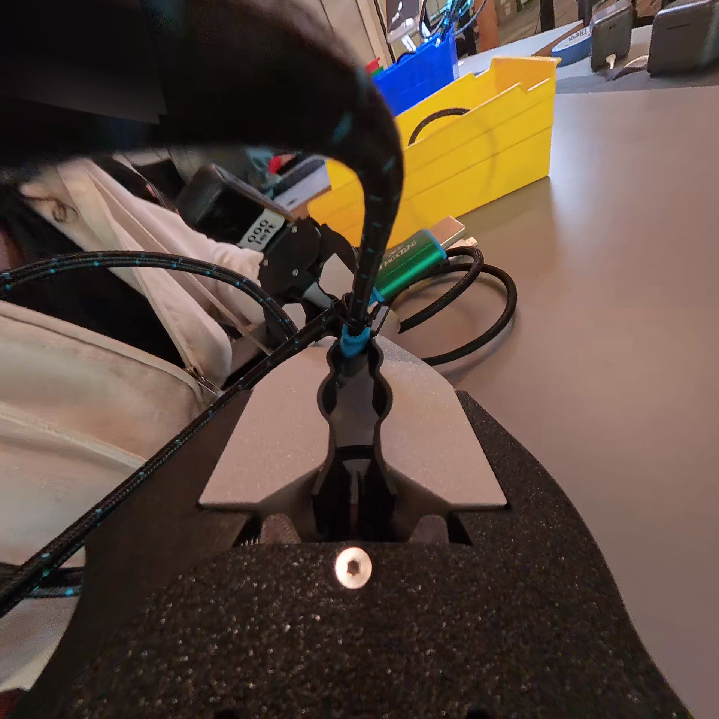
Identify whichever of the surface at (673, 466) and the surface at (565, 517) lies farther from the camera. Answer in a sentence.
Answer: As for the surface at (673, 466) and the surface at (565, 517), the farther away is the surface at (673, 466).
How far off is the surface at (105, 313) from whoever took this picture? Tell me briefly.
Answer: The scene depth at the surface at (105, 313) is 24.6 centimeters.
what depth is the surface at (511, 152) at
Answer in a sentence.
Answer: The range from the camera to the surface at (511, 152) is 33.1 centimeters.
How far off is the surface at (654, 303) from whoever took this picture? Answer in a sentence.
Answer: The camera sees the surface at (654, 303) at a depth of 19.3 centimeters.
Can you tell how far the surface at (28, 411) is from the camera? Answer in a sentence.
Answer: Relative to the camera, the surface at (28, 411) sits at a depth of 17.8 centimeters.
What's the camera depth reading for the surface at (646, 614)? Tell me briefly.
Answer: The depth of the surface at (646, 614) is 11.5 centimeters.
